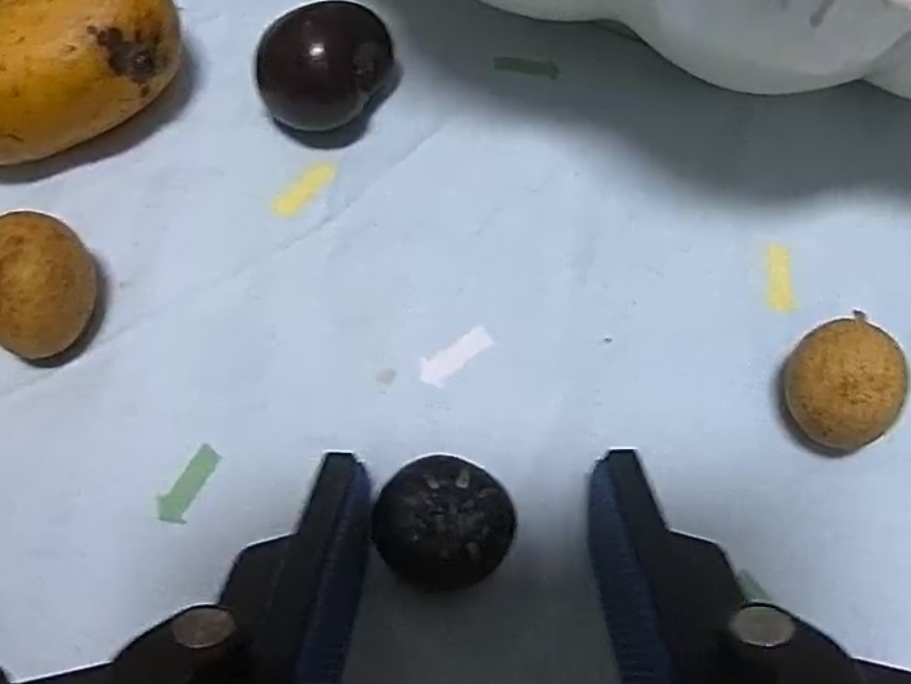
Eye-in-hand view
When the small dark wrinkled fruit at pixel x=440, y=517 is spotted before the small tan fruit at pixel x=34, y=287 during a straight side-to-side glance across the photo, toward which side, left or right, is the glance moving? left
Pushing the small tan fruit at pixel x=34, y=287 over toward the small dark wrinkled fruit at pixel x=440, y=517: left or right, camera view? right
